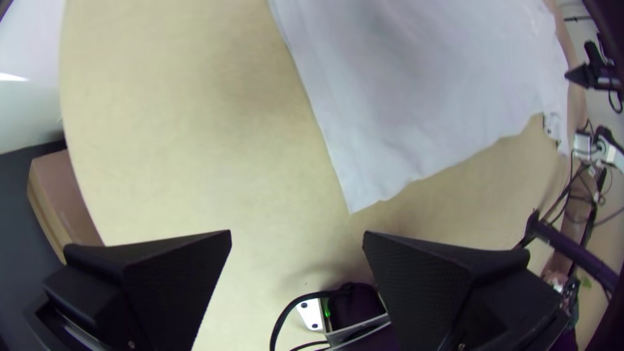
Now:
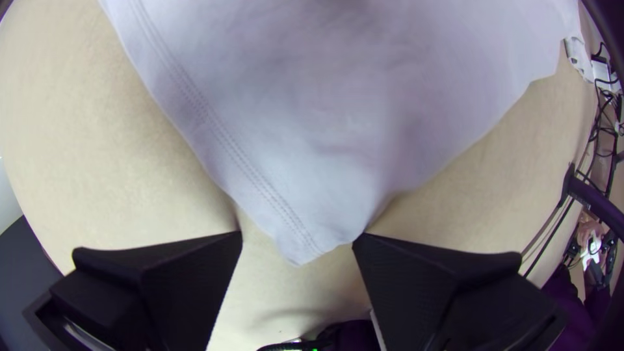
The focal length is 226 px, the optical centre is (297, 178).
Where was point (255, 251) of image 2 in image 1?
[327, 197]
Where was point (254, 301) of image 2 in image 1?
[304, 244]
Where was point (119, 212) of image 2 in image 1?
[231, 147]
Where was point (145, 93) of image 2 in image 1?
[297, 79]
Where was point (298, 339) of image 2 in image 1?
[316, 296]
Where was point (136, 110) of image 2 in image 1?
[286, 86]
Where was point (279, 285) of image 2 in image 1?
[330, 230]
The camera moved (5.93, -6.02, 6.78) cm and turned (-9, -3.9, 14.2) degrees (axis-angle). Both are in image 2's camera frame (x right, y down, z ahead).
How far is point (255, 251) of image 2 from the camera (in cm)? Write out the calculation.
In image 1: (327, 197)
Lens distortion: small
Without the rotation = (327, 197) rotated by (9, 3.9, -14.2) degrees = (342, 152)
Shift in y = 152 - 251 = -99 px
Pixels from centre = 152 - 178 = -26 px
Depth = (focal length · move down - pixels from centre · move ahead) / shift = (226 · (-6.02) - (-26) · 6.78) / (-99) = (-1360.52 - (-176.28)) / (-99) = -1184.24 / (-99) = 12.0 cm
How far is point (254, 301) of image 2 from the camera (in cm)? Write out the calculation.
In image 1: (304, 244)
Lens distortion: too large to triangulate
Estimated depth ≈ 13.3 cm
